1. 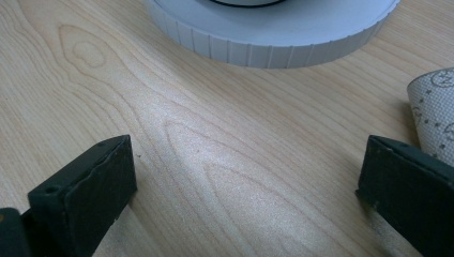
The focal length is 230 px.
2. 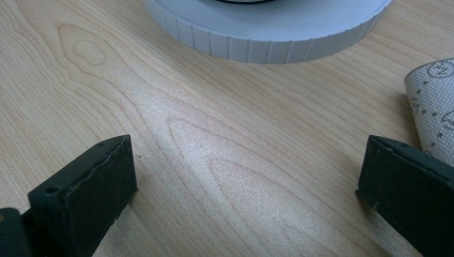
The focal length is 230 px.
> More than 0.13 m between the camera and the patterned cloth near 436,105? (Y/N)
N.
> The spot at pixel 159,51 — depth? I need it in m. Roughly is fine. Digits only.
0.13
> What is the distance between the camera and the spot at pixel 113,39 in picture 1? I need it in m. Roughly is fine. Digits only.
0.13
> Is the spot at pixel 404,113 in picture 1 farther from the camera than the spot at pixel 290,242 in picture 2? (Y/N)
Y.
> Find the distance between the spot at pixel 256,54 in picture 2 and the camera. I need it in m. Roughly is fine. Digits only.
0.12
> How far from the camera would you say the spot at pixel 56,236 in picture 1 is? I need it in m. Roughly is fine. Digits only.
0.05
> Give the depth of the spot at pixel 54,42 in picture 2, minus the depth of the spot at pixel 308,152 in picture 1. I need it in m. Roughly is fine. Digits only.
0.03
